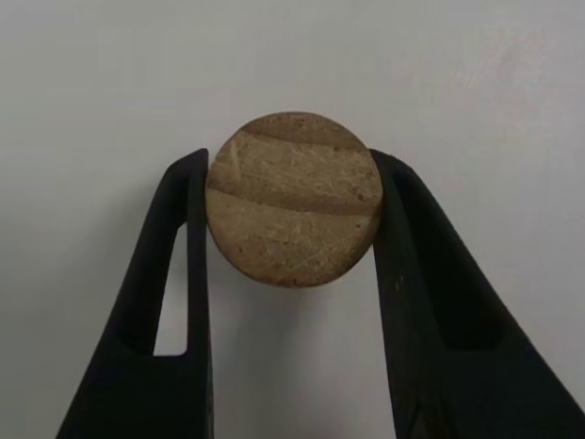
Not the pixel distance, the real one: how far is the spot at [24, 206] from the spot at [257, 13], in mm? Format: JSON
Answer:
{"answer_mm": 76}
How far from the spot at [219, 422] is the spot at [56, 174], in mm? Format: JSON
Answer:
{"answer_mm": 73}
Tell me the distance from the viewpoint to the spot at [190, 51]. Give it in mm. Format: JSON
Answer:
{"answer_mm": 149}
